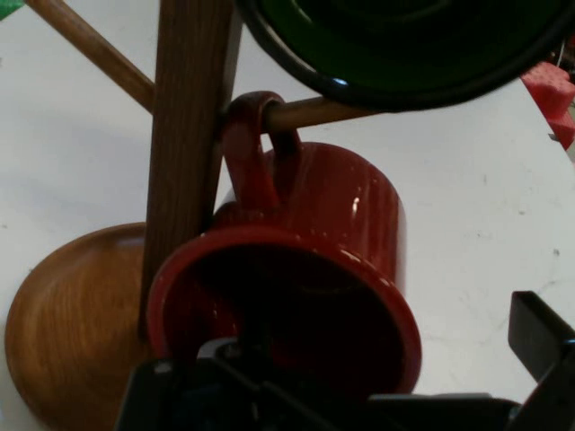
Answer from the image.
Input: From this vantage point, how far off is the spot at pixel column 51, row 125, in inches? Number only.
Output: 16.5
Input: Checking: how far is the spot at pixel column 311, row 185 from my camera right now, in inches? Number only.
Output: 8.1
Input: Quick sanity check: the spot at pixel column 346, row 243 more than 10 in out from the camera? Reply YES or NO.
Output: NO
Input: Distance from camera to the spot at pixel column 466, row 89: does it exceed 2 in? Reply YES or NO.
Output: YES
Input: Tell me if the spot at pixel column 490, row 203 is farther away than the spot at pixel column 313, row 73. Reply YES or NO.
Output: YES
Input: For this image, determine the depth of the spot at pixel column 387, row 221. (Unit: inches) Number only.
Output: 8.3
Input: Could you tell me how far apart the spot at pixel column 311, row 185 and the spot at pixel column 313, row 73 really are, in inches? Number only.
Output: 2.9
